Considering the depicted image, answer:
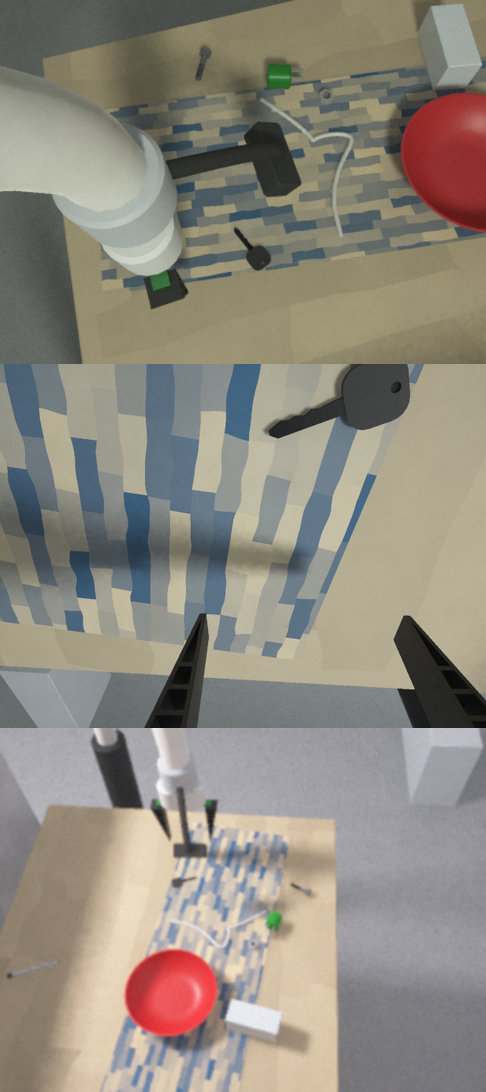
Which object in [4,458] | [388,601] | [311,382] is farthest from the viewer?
[388,601]

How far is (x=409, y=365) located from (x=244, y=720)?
7.744ft

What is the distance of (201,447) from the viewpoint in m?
0.137

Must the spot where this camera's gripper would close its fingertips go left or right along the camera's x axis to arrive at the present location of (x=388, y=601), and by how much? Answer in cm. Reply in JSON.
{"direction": "right", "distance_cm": 6.3}

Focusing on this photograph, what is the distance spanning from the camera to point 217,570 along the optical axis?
177 mm

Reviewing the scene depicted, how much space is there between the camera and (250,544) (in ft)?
0.543

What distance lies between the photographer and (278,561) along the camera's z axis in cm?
17.1

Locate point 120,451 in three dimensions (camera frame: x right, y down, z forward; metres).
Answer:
(-0.056, -0.043, 0.140)

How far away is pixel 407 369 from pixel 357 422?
0.078ft

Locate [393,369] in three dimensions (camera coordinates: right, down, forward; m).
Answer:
(0.057, -0.067, 0.115)

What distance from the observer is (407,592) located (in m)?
0.182

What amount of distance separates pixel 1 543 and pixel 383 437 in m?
0.206

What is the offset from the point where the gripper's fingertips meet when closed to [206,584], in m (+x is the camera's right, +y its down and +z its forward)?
(-0.049, -0.013, 0.046)

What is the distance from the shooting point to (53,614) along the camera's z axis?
0.204 metres

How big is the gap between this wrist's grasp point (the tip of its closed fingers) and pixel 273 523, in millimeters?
53

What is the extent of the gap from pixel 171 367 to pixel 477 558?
0.182 m

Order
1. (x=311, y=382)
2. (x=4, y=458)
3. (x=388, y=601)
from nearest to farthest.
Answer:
(x=311, y=382), (x=4, y=458), (x=388, y=601)

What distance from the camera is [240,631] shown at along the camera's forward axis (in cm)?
20.6

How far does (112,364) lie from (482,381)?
0.146 metres

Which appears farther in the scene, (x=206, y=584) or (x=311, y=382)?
(x=206, y=584)

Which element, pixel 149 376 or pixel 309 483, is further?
pixel 309 483

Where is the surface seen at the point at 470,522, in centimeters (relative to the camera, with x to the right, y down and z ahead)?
(11.6, -1.2, 15.5)

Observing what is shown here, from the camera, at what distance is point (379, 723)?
6.728 feet

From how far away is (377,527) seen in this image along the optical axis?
0.158 m

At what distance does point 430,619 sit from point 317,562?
0.089 m

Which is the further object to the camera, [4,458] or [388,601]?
[388,601]
